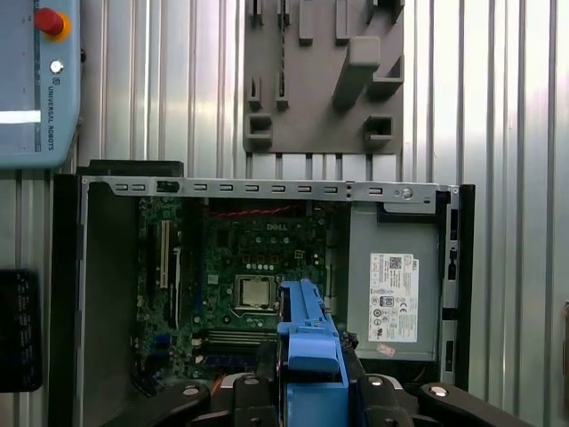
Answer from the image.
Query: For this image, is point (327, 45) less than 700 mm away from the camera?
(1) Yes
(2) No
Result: (1) Yes
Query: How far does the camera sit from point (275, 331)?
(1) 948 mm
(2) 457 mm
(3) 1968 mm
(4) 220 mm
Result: (2) 457 mm
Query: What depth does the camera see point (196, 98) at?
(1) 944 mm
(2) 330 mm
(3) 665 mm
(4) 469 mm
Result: (4) 469 mm
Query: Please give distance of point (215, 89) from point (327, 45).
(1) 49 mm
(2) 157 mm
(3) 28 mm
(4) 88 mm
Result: (2) 157 mm
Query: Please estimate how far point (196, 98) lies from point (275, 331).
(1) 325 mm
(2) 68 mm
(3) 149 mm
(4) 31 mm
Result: (1) 325 mm
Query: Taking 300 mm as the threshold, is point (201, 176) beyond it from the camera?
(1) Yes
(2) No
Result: (1) Yes
